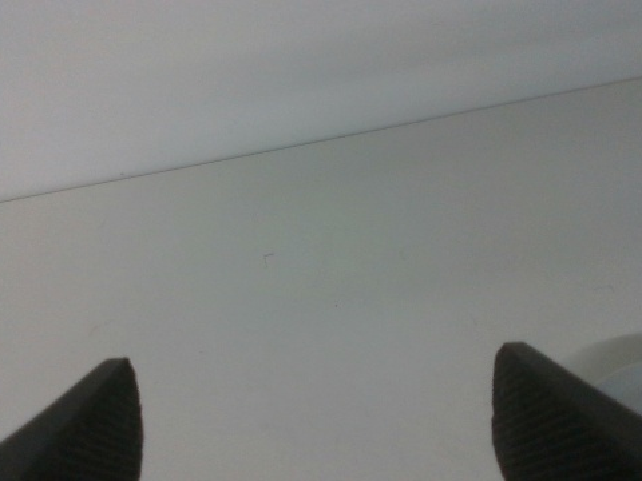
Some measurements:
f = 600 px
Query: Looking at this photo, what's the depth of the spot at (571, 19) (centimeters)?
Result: 54.5
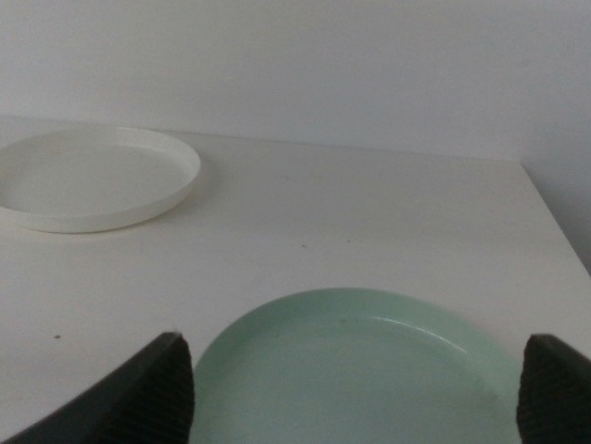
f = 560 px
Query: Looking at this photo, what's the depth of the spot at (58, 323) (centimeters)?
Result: 35.7
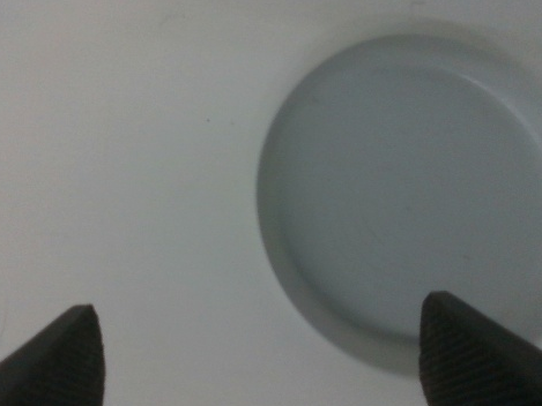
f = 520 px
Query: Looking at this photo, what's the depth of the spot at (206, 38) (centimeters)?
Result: 29.3
